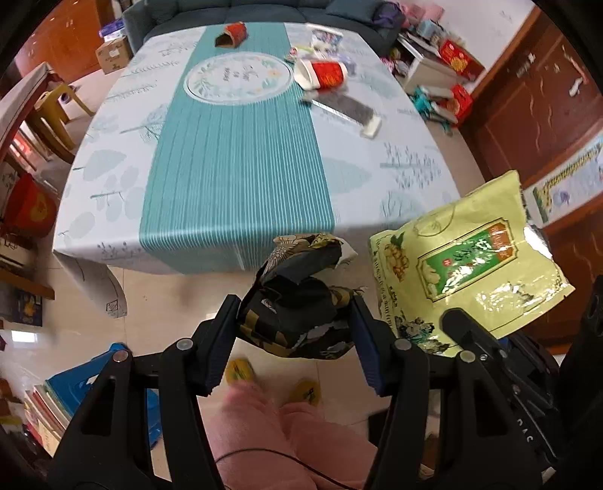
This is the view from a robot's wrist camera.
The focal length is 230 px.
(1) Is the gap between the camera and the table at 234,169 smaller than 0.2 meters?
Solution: no
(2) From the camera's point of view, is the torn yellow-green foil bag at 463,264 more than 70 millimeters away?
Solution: yes
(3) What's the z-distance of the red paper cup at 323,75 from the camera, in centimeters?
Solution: About 31.3 centimeters.
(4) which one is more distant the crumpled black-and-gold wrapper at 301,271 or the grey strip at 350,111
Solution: I'd go with the grey strip.
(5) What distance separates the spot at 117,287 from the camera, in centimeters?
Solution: 37.9 centimeters from the camera.
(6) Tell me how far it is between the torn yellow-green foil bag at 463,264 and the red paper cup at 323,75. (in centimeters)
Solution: Around 34.0 centimeters, point to point.
